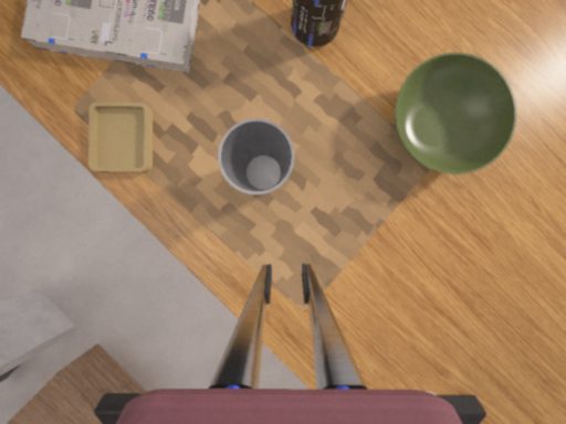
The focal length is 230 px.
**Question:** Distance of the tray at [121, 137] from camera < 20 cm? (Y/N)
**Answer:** N

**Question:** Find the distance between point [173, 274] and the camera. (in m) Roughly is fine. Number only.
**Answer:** 1.23

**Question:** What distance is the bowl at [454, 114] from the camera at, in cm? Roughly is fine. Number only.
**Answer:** 35

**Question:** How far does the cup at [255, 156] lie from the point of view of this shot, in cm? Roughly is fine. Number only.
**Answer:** 34

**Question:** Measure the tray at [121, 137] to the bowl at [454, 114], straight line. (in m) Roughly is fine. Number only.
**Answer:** 0.50

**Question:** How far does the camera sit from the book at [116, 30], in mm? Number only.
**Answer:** 327

